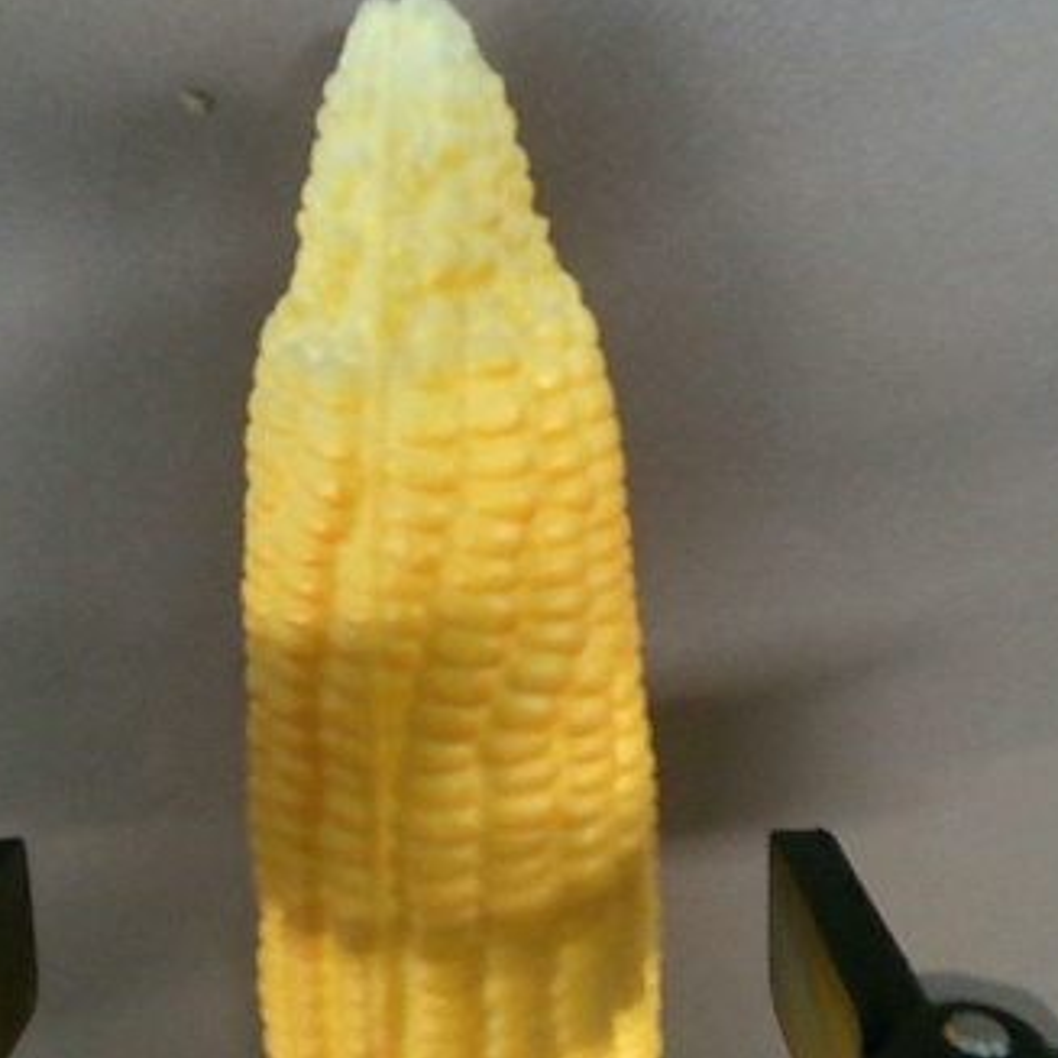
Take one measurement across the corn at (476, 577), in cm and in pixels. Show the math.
True span ~ 4.1 cm
Endpoints: (244, 585), (632, 572)
Span in the image = sqrt((632 - 244)**2 + (585 - 572)**2) = 388 px
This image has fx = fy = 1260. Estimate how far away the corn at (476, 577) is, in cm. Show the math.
Depth = focal length * true span / span in the image = 1260 * 4.1 / 388 = 13.3 cm
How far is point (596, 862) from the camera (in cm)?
13.6
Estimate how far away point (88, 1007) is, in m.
0.191
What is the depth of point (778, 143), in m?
0.150
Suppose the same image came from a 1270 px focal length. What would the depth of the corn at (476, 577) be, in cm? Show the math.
Depth = focal length * true span / span in the image = 1270 * 4.1 / 388 = 13.4 cm
